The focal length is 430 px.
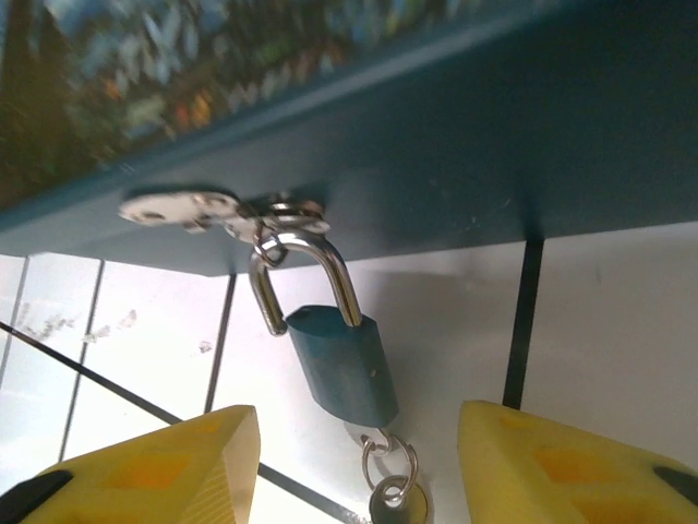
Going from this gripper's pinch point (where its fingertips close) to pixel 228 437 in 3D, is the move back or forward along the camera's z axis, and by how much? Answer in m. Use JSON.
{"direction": "back", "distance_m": 0.018}

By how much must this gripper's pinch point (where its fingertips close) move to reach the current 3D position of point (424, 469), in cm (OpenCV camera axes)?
(1.6, 1.4, 0.9)

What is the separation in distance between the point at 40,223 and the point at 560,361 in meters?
0.105

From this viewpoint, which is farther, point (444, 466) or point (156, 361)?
point (156, 361)

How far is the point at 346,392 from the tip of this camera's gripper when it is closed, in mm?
8

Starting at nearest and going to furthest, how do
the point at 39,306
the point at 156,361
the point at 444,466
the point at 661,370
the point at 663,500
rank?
1. the point at 663,500
2. the point at 661,370
3. the point at 444,466
4. the point at 156,361
5. the point at 39,306

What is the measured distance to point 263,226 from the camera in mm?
77

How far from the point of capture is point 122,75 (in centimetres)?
6.2

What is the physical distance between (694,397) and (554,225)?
39 mm

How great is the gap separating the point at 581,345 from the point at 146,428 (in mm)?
159

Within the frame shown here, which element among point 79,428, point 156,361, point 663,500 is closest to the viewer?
point 663,500

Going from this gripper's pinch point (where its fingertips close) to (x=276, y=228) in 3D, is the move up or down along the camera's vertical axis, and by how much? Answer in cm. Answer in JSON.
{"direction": "up", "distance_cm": 4.1}

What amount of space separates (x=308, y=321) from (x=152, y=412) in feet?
0.361

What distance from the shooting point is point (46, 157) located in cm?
7.4

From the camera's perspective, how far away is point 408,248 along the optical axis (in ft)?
0.348

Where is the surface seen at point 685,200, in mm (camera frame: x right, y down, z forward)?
(56, -11, 70)

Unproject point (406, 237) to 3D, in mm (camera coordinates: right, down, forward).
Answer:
(13, -6, 95)

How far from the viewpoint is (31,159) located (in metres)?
0.078

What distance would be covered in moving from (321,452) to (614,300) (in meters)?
0.083

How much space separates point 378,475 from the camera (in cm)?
10.9

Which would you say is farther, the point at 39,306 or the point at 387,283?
the point at 39,306

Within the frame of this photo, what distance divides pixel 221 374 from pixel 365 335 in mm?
79

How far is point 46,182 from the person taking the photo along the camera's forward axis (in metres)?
0.072

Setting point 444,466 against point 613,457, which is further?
point 444,466

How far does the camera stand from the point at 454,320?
0.104 m

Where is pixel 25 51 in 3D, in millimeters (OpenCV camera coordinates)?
(-66, -44, 87)

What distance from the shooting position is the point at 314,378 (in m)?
0.097
